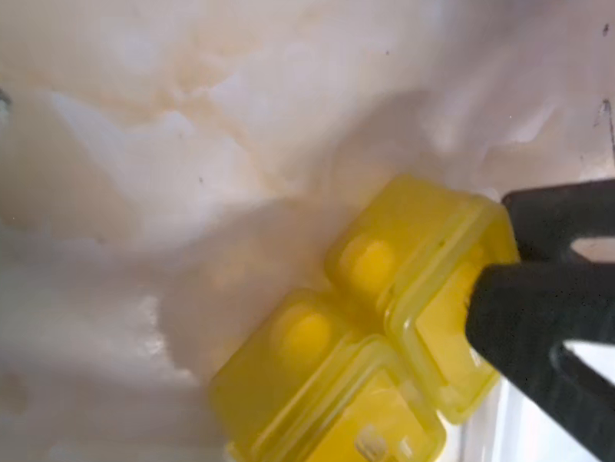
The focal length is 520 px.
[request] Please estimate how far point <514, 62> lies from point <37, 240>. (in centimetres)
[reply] It comes to 9.4 centimetres.
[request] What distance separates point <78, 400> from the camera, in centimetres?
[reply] It's 7.8 centimetres away.
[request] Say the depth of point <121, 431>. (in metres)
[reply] Roughly 0.083 metres from the viewpoint.
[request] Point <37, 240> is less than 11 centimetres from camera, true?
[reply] yep
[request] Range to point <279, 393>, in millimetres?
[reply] 82 millimetres or so.
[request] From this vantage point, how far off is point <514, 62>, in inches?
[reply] Point <514, 62> sits about 4.2 inches away.
